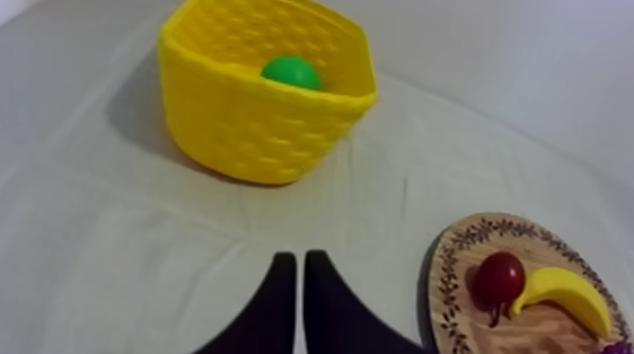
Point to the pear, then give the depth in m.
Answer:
[292, 71], 0.458 m

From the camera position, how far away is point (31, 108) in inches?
14.62

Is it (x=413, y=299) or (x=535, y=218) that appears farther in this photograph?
(x=535, y=218)

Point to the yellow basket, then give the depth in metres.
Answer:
(254, 129), 0.351 metres

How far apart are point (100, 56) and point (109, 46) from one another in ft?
0.09

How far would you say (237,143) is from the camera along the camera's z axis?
0.36 m

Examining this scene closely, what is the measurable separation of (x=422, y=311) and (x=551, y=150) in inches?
19.82

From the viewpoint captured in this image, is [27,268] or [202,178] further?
[202,178]

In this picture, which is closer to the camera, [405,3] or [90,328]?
[90,328]

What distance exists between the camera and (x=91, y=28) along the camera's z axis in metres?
0.51

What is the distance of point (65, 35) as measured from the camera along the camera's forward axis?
1.570 ft

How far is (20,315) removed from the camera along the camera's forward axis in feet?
0.78

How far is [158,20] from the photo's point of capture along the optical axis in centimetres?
56.4

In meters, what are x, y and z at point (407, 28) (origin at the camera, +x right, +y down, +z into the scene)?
(0.139, -0.225, 0.628)

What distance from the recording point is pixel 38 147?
34.5 centimetres

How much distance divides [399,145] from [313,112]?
22.8 cm

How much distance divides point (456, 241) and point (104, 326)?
335mm

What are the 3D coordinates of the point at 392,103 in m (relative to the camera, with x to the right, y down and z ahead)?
(0.109, -0.107, 0.620)

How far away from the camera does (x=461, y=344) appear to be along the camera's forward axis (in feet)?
1.11
